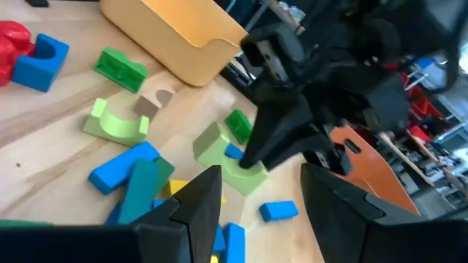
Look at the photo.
1. If the yellow-green block at (244, 179) is to end up where the green block at (127, 72) is now, must it go left or right in the camera view?
Left
2. For a person standing opposite the camera and facing it, which side of the green block at (127, 72) is the yellow-green block at (244, 179) on from their point of view, left or right?
Left
